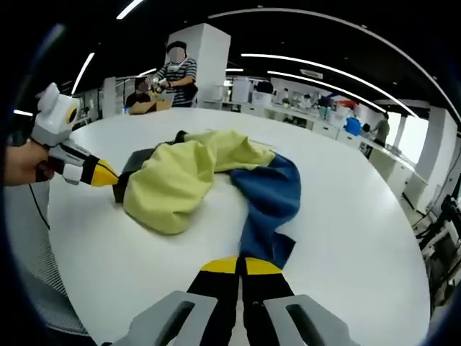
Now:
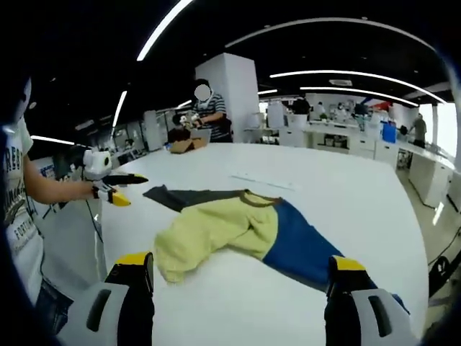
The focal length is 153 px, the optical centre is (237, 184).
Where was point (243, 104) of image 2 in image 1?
[209, 76]
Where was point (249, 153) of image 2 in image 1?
[218, 116]
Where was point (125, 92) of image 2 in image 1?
[92, 54]
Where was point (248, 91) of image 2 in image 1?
[217, 65]
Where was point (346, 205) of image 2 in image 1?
[333, 168]
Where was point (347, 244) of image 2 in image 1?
[348, 198]
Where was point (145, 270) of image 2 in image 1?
on the gripper
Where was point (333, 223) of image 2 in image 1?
[329, 180]
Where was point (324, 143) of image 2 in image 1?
hidden
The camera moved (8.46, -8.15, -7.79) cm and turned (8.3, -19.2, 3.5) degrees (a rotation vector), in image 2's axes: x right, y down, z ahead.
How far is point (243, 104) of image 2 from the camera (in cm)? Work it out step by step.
Same point in image 1: (209, 76)
Lens distortion: too large to triangulate
Depth by eye ≈ 293.3 cm
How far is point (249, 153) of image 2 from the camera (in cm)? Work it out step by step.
Same point in image 1: (218, 116)
Lens distortion: too large to triangulate
Depth by eye ≈ 97.5 cm
